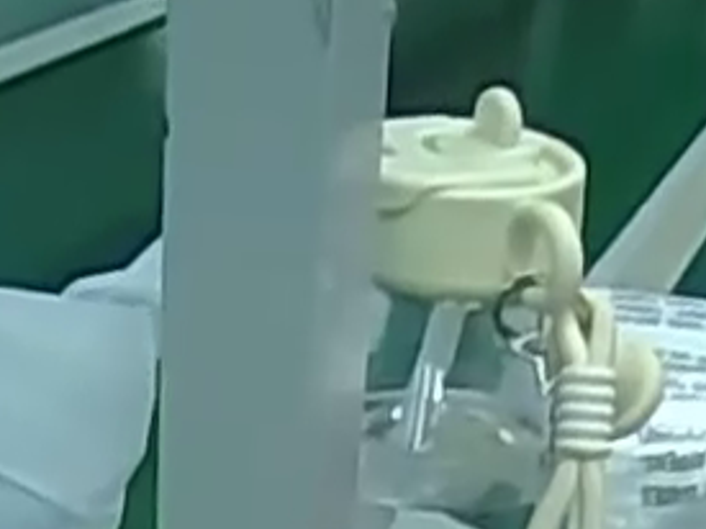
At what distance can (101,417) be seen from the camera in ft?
1.437

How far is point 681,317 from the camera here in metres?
0.615

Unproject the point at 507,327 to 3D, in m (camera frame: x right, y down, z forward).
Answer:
(0.039, 0.016, 0.451)

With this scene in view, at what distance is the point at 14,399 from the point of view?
429 mm

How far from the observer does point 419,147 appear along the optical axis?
0.460m

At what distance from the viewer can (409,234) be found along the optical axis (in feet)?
1.455

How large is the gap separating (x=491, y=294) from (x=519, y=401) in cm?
6.8

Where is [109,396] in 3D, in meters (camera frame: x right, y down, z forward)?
(-0.060, 0.033, 0.437)

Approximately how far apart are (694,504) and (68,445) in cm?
19.6

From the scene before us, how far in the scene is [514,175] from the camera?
449 millimetres

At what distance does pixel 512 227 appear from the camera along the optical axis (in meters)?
0.441

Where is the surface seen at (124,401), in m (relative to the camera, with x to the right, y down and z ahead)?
(-0.057, 0.034, 0.441)

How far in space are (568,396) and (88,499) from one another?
12.3 cm

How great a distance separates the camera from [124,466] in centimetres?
44.5

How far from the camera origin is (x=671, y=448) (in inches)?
20.71
